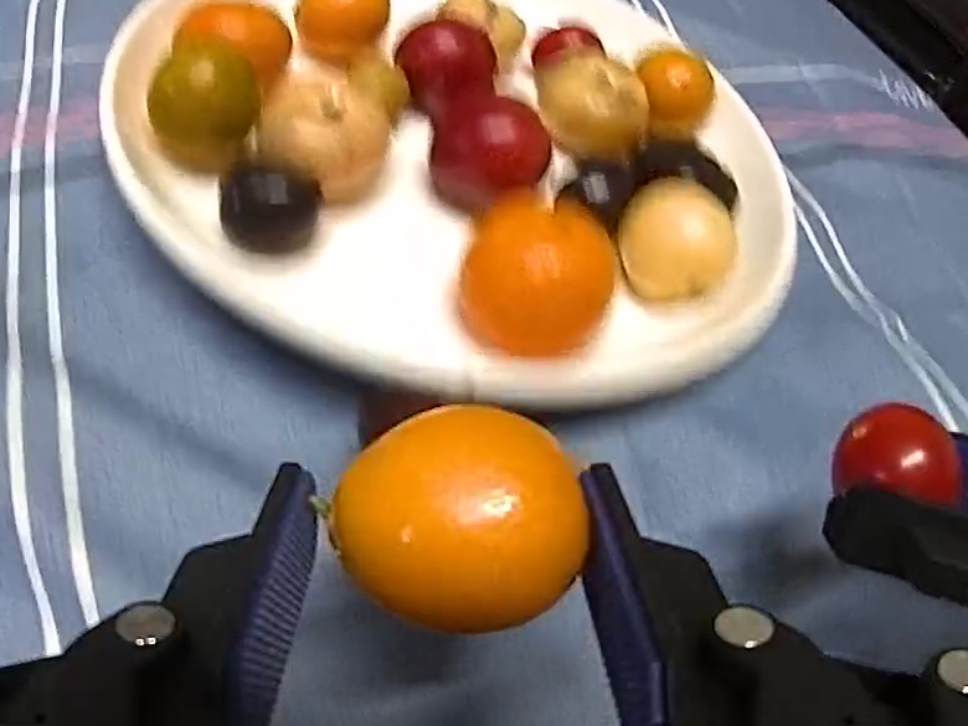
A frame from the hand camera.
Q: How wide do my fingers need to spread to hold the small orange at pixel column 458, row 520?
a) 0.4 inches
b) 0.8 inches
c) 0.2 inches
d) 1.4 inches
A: d
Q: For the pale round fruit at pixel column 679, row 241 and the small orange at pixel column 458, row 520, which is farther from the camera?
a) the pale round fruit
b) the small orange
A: a
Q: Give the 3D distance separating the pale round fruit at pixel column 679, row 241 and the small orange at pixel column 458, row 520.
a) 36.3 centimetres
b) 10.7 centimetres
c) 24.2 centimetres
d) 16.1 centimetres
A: d
